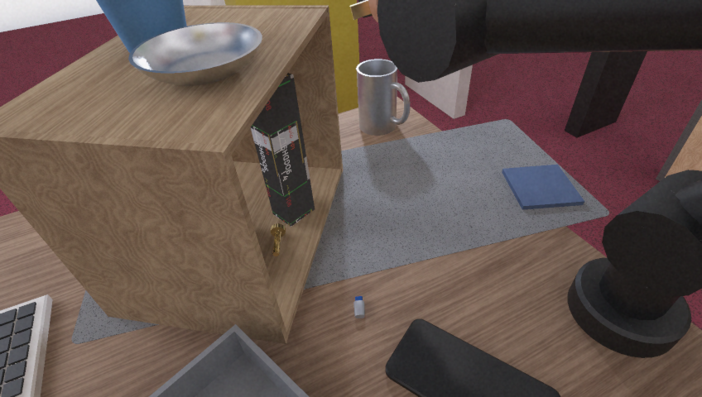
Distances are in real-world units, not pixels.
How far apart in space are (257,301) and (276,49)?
235mm

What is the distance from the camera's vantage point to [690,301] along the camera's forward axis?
4.222 ft

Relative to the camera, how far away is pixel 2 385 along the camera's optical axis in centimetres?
38.4

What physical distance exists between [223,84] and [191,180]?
3.74 inches

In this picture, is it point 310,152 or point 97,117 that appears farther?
point 310,152

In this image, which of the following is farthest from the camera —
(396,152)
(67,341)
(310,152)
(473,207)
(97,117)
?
(396,152)

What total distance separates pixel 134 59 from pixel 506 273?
1.406ft

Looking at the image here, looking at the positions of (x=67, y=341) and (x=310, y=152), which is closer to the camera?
(x=67, y=341)

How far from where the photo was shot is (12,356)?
1.323 feet

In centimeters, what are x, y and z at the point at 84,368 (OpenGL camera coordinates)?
(-27.1, -17.3, -40.7)

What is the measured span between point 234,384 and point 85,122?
0.863 ft

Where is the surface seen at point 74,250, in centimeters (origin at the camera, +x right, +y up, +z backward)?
(-25.3, -4.7, -36.7)

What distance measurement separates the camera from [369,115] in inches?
26.42

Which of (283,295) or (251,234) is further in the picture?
(283,295)

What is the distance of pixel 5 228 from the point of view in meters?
0.570

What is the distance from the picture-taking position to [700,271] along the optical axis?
294mm

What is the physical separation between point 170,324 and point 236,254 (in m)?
0.177

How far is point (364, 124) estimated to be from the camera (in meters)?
0.690

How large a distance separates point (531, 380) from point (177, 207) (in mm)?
340

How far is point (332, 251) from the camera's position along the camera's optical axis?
503 millimetres

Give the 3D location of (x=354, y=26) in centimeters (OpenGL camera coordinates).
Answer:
(1.8, 81.4, -190.3)

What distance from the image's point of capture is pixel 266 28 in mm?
420

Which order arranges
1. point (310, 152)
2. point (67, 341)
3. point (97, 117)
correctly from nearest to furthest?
point (97, 117) → point (67, 341) → point (310, 152)
